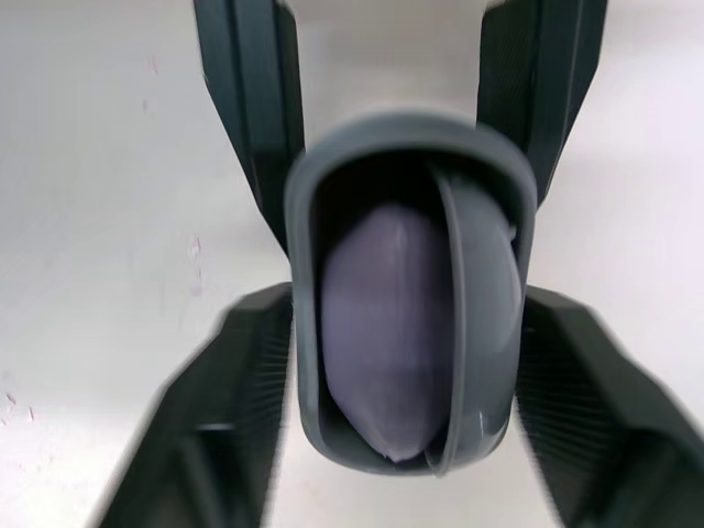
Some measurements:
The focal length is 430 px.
Q1. How far back from the lens is pixel x=562, y=19? Measure in cm.
A1. 7.5cm

Q2. Find the distance between pixel x=363, y=448 and pixel x=242, y=145. Measure in cm.
A2. 6.0cm

Q3. how far is it pixel x=444, y=161 to pixel x=677, y=421
Measure in cm.
A3. 5.1cm

